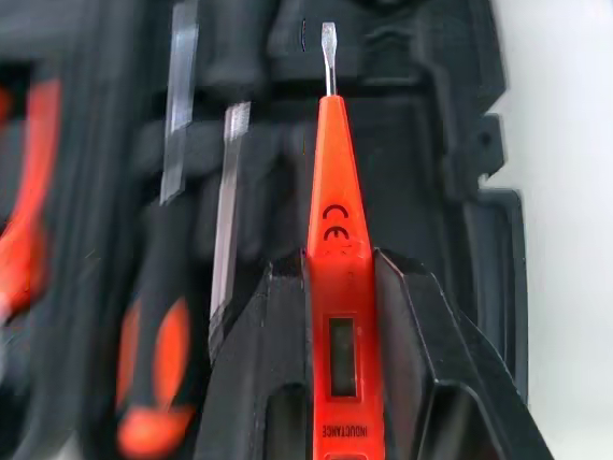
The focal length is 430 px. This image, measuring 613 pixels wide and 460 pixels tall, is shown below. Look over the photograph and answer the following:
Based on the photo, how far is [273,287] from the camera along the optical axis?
0.08 metres

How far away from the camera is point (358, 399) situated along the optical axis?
8.7 cm

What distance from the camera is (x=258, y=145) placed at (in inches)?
6.09

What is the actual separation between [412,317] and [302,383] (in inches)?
0.86

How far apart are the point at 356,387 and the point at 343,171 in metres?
0.05

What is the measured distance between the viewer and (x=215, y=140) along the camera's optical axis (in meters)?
0.16

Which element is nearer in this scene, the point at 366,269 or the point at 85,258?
the point at 366,269

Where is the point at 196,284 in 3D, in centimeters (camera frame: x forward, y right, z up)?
(14.5, -3.8, -1.9)

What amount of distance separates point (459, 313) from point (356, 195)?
1.52 inches

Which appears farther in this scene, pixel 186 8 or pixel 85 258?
pixel 186 8

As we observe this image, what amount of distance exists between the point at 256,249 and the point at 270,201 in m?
0.02

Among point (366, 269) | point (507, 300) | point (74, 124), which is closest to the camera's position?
point (366, 269)

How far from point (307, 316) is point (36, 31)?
7.12 inches

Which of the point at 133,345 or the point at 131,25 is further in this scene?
the point at 131,25

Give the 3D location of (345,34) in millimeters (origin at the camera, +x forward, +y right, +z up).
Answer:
(167, 15, 76)

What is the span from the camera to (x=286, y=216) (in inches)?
5.94

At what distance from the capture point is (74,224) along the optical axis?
14.5cm

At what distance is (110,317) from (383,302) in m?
0.10

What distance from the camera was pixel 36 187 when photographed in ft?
0.50

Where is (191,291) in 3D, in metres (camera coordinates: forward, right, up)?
(0.143, -0.039, -0.021)

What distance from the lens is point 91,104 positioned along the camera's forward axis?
158 mm

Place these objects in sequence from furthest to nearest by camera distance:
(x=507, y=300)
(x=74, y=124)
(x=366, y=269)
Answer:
(x=74, y=124) > (x=507, y=300) > (x=366, y=269)

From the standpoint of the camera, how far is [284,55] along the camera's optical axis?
6.52 inches
